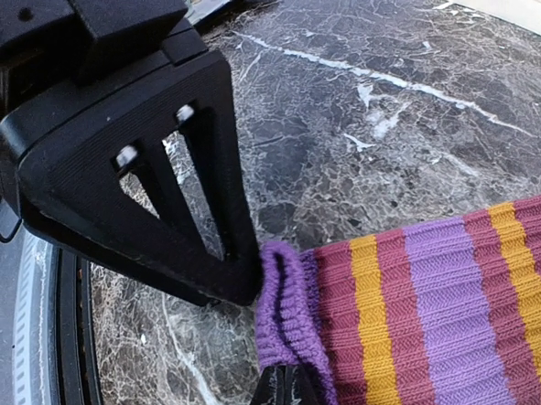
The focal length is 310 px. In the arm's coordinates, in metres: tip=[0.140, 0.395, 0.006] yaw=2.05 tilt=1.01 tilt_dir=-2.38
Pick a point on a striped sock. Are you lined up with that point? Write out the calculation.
Striped sock: pixel (440, 328)
Going straight down, the gripper lands at: (294, 378)
Gap right in the picture ≈ 0.050 m
Gap up in the picture ≈ 0.011 m
Picture right, in the arm's axes = (cos(yaw), sin(yaw)) = (cos(2.05), sin(2.05)) = (-0.461, 0.887)
Picture up, in the arm's axes = (-sin(yaw), cos(yaw)) = (-0.887, -0.461)
Move = gap right × picture right + gap up × picture up = 0.050 × (-0.461, 0.887) + 0.011 × (-0.887, -0.461) = (-0.033, 0.039) m
Target = tip + move = (0.140, 0.395) + (-0.033, 0.039) = (0.107, 0.434) m
Length of the move = √((-0.033)² + 0.039²) = 0.051 m
Lined up (within 0.02 m)? 0.051 ≥ 0.02, so no
